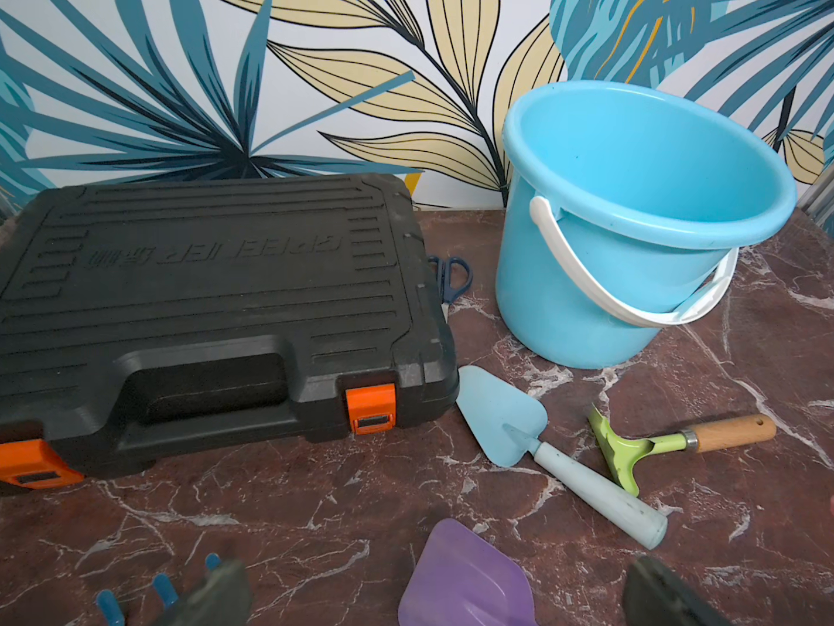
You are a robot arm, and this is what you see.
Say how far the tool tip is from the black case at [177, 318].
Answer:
29.4 cm.
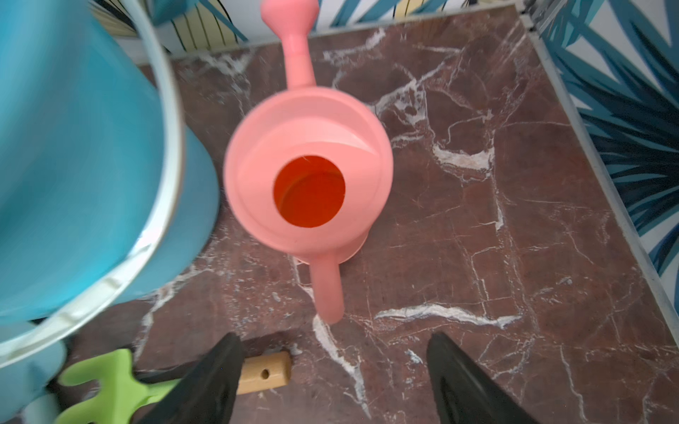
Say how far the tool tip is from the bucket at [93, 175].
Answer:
13.3 cm.
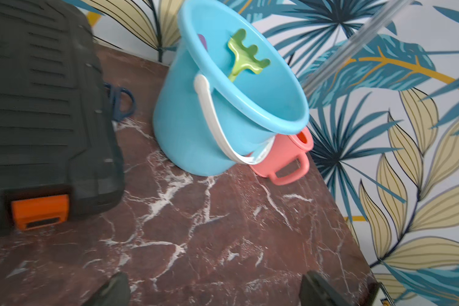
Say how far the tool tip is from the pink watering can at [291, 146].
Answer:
35.1 cm.
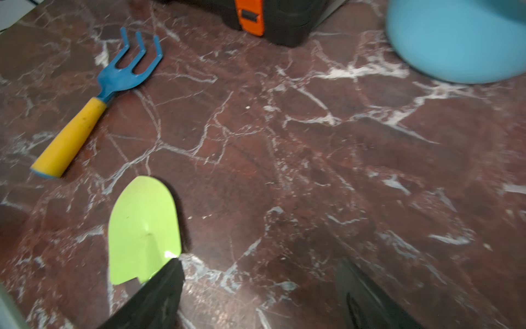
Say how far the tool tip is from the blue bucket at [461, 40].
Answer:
25.5 cm.
